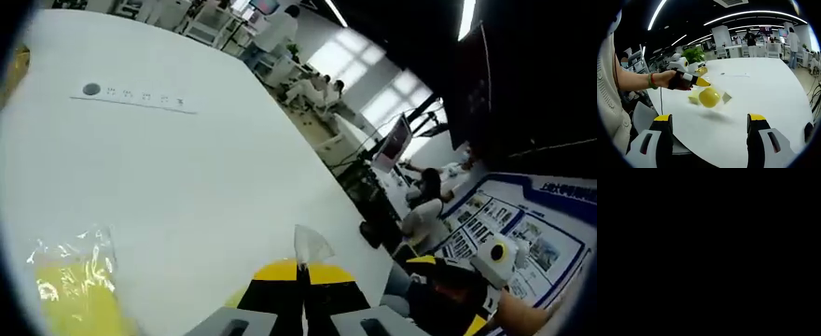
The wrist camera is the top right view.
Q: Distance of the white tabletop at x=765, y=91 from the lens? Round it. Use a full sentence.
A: Seen from the camera, the white tabletop at x=765, y=91 lies at a depth of 32 cm.
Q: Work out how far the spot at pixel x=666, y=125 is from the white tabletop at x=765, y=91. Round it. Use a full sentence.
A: Going straight from the spot at pixel x=666, y=125 to the white tabletop at x=765, y=91 covers 44 cm.
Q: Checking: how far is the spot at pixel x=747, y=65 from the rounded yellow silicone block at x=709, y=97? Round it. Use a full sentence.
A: A straight line from the spot at pixel x=747, y=65 to the rounded yellow silicone block at x=709, y=97 would be 63 cm long.
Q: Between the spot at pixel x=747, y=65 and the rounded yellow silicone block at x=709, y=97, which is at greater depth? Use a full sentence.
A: Ranking the spot at pixel x=747, y=65 and the rounded yellow silicone block at x=709, y=97 by depth, the farther comes out as the spot at pixel x=747, y=65.
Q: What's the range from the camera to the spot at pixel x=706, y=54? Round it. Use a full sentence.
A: The camera sees the spot at pixel x=706, y=54 at a depth of 523 cm.
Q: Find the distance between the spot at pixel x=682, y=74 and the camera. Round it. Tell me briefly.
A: The spot at pixel x=682, y=74 sits 25 cm from the camera.
